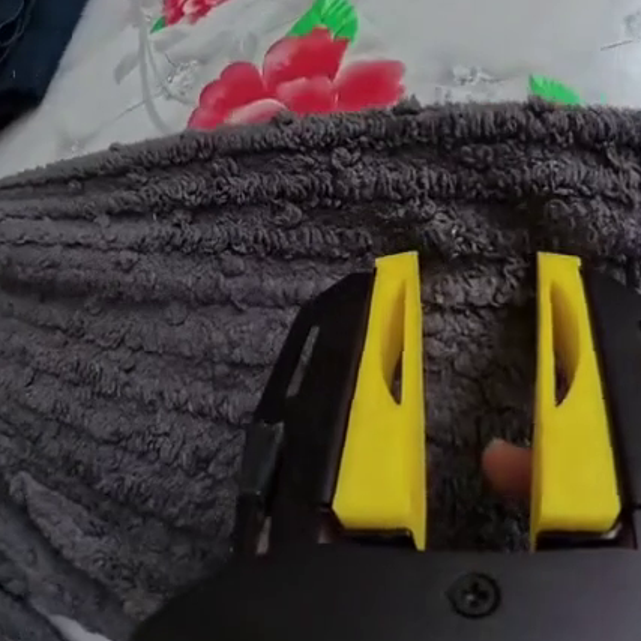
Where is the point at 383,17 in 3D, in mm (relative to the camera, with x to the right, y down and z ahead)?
(27, -186, 219)

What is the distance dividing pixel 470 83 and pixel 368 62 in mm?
63

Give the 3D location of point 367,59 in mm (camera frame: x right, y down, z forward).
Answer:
(19, -150, 218)

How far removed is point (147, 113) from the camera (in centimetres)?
28.0

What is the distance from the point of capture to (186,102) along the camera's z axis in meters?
0.266

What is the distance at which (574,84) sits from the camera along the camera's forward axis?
169mm

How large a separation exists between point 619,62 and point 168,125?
0.934 feet

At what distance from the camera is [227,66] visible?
25.9 centimetres

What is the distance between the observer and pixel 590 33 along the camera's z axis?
0.551ft

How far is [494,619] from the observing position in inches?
1.70

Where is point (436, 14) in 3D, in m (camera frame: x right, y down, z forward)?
(0.057, -0.184, 0.206)

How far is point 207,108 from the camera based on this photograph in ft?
0.843

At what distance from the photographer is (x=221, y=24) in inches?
10.74

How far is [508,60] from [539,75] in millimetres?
20

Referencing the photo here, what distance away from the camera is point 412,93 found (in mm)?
203
